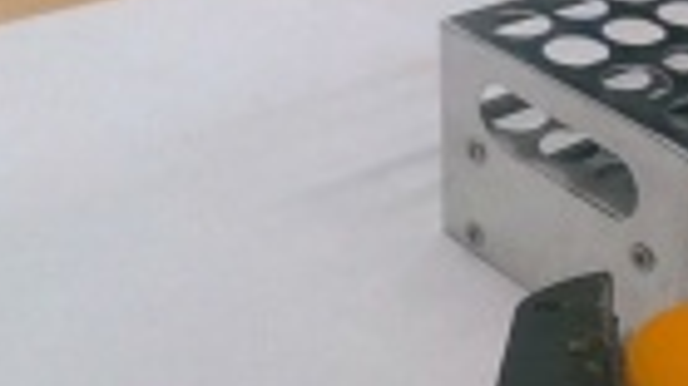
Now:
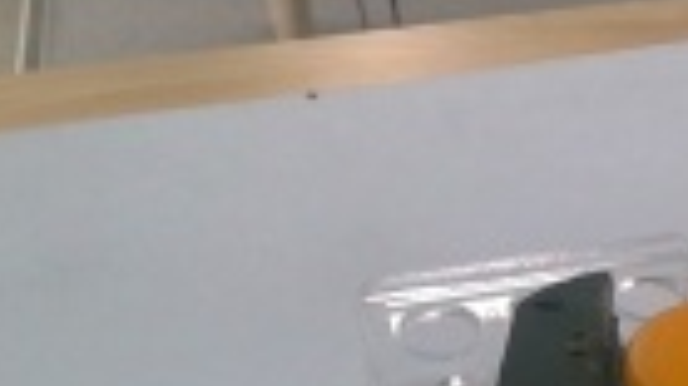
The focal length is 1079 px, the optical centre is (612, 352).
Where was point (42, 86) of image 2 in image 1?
out of view
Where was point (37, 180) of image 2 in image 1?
out of view
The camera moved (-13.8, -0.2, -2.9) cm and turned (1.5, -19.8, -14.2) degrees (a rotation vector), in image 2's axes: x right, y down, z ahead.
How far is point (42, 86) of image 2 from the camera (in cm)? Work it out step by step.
Match in image 1: out of view, so can't triangulate
Depth ≈ 49.3 cm
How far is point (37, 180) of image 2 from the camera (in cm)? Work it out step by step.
Match in image 1: out of view, so can't triangulate
Depth ≈ 39.3 cm
